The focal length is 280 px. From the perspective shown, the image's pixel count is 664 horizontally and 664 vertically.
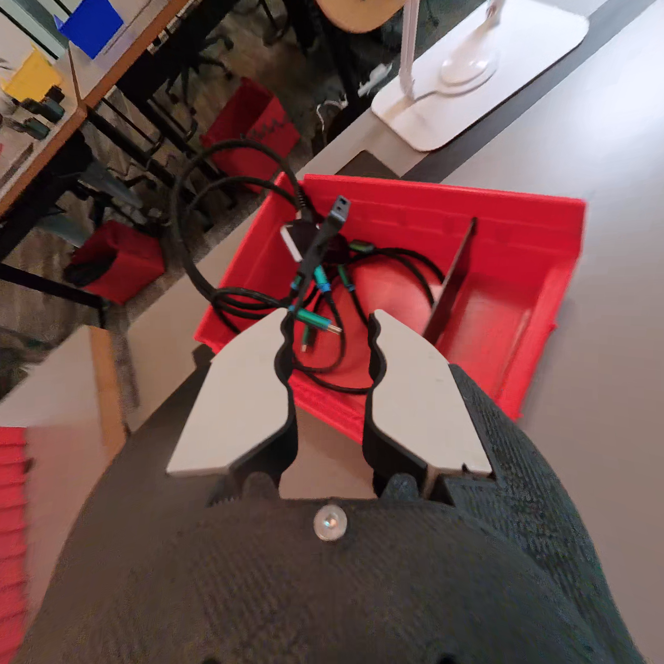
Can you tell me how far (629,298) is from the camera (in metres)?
0.24

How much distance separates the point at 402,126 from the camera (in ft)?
1.29

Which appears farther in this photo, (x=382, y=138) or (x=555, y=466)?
(x=382, y=138)

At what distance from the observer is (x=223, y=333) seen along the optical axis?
31.9 centimetres

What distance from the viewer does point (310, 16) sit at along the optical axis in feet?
5.18

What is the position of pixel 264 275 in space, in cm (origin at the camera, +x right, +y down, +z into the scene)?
(-8.3, -6.9, 34.2)

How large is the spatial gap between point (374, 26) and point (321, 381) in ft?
1.13

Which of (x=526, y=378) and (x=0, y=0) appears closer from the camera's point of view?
(x=526, y=378)

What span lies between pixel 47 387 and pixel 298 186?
1.758ft

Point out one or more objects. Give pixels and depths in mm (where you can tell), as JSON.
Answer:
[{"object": "red bin", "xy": [449, 201], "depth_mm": 235}, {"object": "desk", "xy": [592, 144], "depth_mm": 289}, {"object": "black divider", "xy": [452, 280], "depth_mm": 245}, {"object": "dark switch", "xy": [335, 249]}]

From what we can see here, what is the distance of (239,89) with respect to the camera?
58.62 inches

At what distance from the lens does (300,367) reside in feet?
1.06

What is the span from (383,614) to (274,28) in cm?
300.3

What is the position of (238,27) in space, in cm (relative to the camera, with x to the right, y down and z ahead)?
(-77.4, -252.1, 230.4)

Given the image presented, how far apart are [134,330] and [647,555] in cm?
69.1

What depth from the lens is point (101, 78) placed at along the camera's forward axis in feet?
3.24

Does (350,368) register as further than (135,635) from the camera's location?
Yes

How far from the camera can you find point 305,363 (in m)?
0.35
